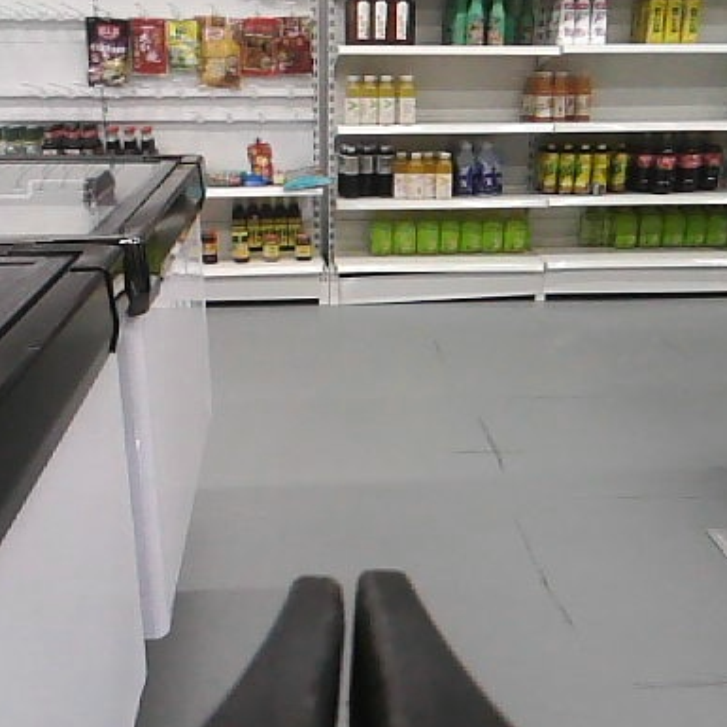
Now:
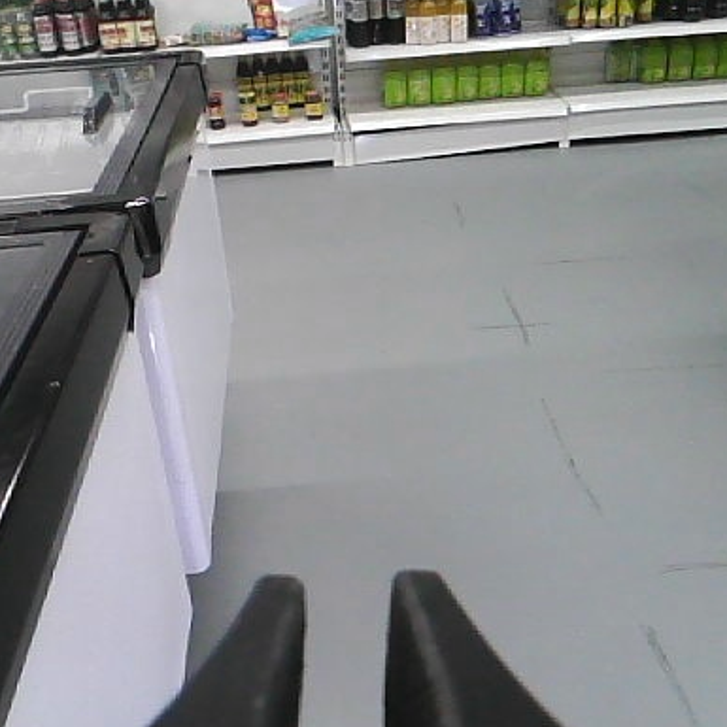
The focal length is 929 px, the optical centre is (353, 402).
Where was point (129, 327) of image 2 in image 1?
[111, 347]
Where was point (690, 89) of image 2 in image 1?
[660, 255]
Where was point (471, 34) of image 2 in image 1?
[454, 193]
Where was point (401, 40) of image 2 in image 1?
[389, 194]
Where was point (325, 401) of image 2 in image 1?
[298, 510]
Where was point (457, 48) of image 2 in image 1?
[442, 204]
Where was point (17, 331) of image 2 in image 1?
[2, 315]
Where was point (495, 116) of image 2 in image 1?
[475, 267]
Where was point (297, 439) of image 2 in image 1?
[266, 544]
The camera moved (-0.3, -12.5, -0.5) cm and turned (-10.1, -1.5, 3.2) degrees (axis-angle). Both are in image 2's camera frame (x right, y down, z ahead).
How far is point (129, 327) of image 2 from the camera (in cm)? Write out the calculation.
Match in image 1: (111, 347)
Lens distortion: small
Without the rotation = (111, 347) rotated by (10.1, 1.5, -3.2) degrees = (124, 194)
Disparity in y = 194 - 327 = -133 px
Pixels from centre = 194 - 402 = -208 px
Depth = (focal length · move down - pixels from centre · move ahead) / disparity = (929 · (-12.5) - (-208) · (-0.5)) / (-133) = (-11612.5 - 104) / (-133) = -11716.5 / (-133) = 88.1 cm
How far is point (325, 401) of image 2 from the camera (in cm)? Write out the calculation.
Match in image 1: (298, 510)
Lens distortion: small
Without the rotation = (298, 510) rotated by (10.1, 1.5, -3.2) degrees = (324, 348)
Disparity in y = 348 - 401 = -53 px
Pixels from centre = 348 - 402 = -54 px
Depth = (focal length · move down - pixels from centre · move ahead) / disparity = (929 · (-12.5) - (-54) · (-0.5)) / (-53) = (-11612.5 - 27) / (-53) = -11639.5 / (-53) = 219.6 cm
